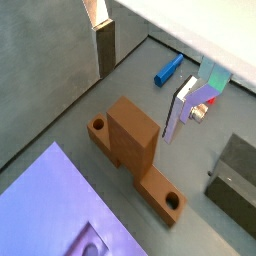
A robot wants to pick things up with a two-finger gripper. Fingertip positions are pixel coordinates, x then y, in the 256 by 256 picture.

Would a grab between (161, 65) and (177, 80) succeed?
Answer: Yes

